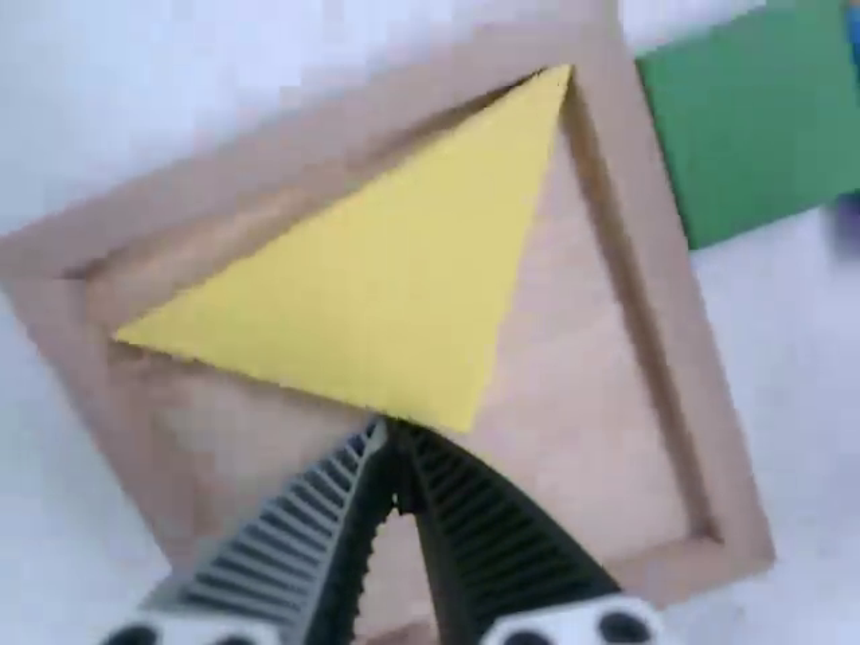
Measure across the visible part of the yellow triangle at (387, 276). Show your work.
Real size ≈ 4.7 cm
Edges: (341, 200), (472, 416)
Size in pixels = √((472 - 341)² + (416 - 200)²) = 253 px
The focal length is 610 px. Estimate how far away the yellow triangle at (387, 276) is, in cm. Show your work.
Depth = focal length · real size / size in pixels = 610 · 4.7 / 253 = 11.3 cm
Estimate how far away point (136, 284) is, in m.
0.112
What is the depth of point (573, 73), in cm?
10.4
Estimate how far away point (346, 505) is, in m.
0.104
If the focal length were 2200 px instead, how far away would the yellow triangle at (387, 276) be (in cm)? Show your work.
Depth = focal length · real size / size in pixels = 2200 · 4.7 / 253 = 40.9 cm
